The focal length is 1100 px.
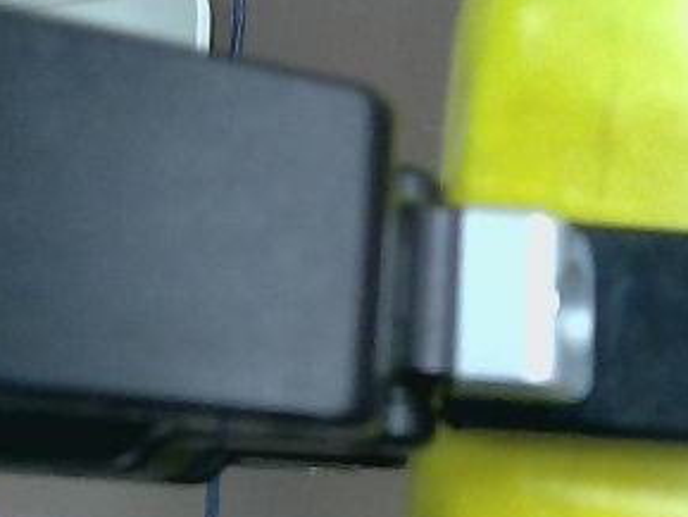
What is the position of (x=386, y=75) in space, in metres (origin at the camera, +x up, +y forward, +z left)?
(0.085, 0.510, -0.020)

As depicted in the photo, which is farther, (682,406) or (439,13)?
(439,13)

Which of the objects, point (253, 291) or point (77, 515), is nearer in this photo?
point (253, 291)

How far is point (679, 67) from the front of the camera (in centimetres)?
10.9

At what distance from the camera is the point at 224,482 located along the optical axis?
57.8 centimetres

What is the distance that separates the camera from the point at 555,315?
0.099 meters

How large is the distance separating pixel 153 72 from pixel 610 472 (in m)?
0.062

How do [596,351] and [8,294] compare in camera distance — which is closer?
[8,294]

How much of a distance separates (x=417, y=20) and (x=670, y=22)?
397mm

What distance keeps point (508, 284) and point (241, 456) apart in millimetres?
33

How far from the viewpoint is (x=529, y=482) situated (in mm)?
110

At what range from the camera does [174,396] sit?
0.258 feet

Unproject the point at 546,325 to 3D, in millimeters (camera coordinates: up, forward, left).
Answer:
(-6, 98, -18)

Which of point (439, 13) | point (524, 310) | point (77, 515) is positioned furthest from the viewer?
point (77, 515)

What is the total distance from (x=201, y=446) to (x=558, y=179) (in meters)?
0.044

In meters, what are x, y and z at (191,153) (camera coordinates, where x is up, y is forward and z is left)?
(0.008, 0.081, 0.011)

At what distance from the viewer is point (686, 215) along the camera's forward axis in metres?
0.110

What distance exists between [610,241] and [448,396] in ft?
0.070

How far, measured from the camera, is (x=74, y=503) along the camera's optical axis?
2.179 ft

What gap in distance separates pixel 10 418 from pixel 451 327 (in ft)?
0.126

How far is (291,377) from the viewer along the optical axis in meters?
0.083

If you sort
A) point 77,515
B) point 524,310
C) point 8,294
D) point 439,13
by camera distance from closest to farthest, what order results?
1. point 8,294
2. point 524,310
3. point 439,13
4. point 77,515

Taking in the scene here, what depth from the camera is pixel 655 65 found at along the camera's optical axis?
10.9 centimetres
